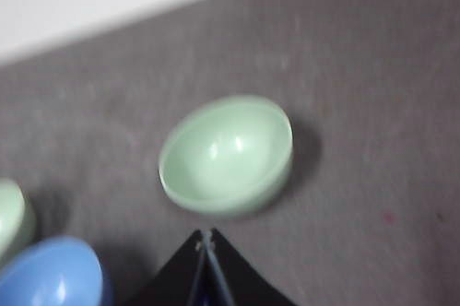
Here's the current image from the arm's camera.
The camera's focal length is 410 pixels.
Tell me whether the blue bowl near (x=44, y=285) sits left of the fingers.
yes
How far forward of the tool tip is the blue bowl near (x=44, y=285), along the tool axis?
approx. 234 millimetres
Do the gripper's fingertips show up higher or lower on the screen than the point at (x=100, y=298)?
higher
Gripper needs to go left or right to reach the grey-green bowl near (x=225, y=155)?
right
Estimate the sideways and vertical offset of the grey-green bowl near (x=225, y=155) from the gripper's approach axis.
21 millimetres to the right, then 82 millimetres down
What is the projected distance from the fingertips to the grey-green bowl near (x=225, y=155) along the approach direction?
approx. 296 millimetres
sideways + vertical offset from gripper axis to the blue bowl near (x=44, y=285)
163 millimetres to the left, then 200 millimetres down
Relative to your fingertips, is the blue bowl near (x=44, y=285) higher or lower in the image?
lower
